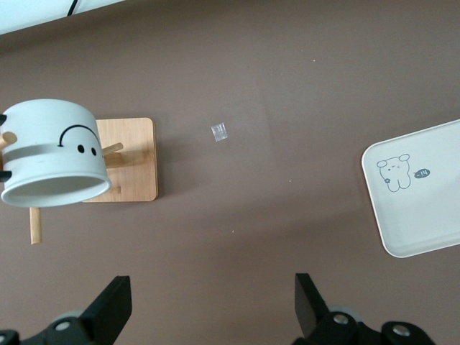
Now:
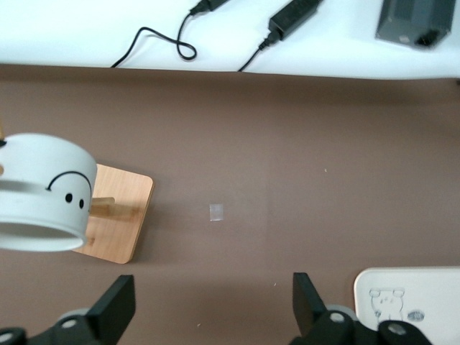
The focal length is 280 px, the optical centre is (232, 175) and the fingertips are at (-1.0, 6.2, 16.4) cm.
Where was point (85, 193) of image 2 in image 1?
[93, 142]
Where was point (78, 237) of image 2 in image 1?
[104, 180]
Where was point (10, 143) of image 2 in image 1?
[10, 115]
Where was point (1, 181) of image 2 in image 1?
[19, 149]
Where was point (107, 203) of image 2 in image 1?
[117, 150]
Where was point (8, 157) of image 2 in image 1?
[15, 127]
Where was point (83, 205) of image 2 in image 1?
[96, 153]
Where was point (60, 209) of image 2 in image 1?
[78, 159]
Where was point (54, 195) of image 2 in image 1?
[67, 149]
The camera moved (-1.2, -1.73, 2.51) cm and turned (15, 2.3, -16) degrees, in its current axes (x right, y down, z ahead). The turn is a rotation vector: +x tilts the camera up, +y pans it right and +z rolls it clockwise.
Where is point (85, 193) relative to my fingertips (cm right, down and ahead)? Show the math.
In image 1: (93, 142)
Lens distortion: small, but the parallax is too slight for a reliable depth
Depth ~ 26.4 cm
Right of the camera = (x - centre x) * depth / focal length = (85 - 232) * 26.4 / 280 = -13.9 cm
Down from the camera = (y - centre y) * depth / focal length = (193 - 175) * 26.4 / 280 = 1.7 cm
Offset = (right, down, depth) - fingertips = (-13.9, 1.7, 26.4) - (-1.0, 6.2, 16.4) = (-12.9, -4.5, 10.0) cm
Would the fingertips close on that exact spot? no
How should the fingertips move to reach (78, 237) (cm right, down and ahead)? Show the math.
In image 1: (104, 180)
Lens distortion: small
Corrected for the turn = (104, 180) rotated by (-15, -2.3, 16) degrees = (80, 216)
Parallax in y = 216 - 237 = -21 px
Pixels from centre = 216 - 175 = 41 px
Depth = (focal length * move down - pixels from centre * move ahead) / parallax = (280 * (-1.73) - 41 * 2.51) / (-21) = (-484.4 - 102.91) / (-21) = -587.31 / (-21) = 28.0 cm
Right of the camera ~ -15.6 cm
Down from the camera ~ 6.3 cm
Offset = (right, down, depth) - fingertips = (-15.6, 6.3, 28.0) - (-1.0, 6.2, 16.4) = (-14.6, 0.1, 11.6) cm
Would the fingertips close on that exact spot? no
